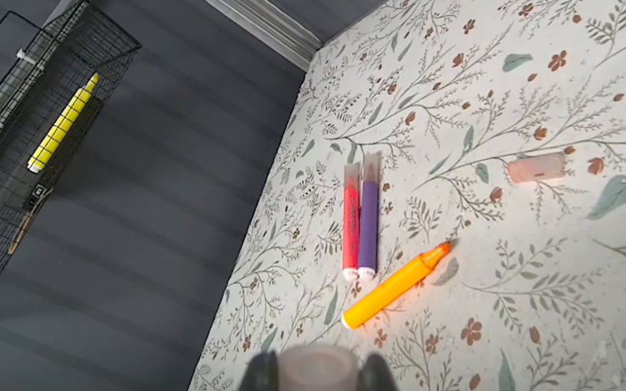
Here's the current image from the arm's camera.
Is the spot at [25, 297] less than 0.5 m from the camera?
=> No
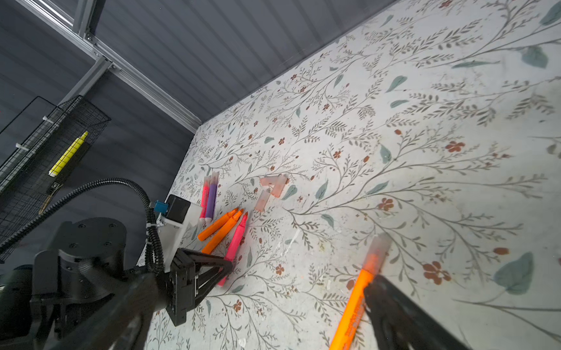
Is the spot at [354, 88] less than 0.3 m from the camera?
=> No
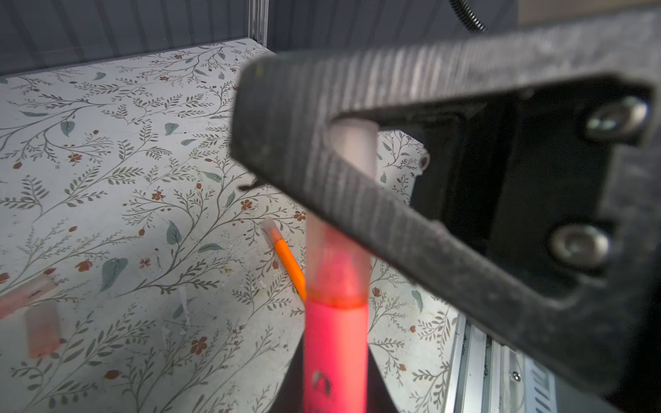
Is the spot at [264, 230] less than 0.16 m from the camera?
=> No
